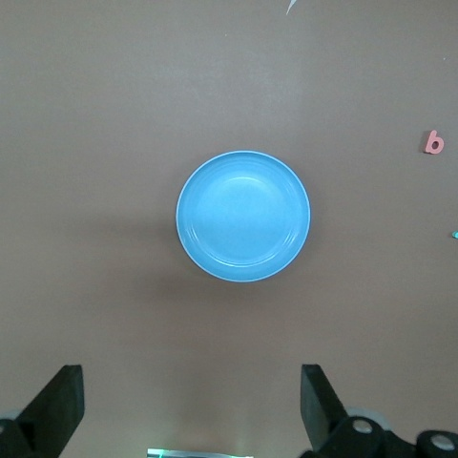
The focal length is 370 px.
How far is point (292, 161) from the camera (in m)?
0.551
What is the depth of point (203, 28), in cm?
50.8
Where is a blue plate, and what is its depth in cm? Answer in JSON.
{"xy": [242, 214], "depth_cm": 56.2}
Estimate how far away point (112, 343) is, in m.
0.615
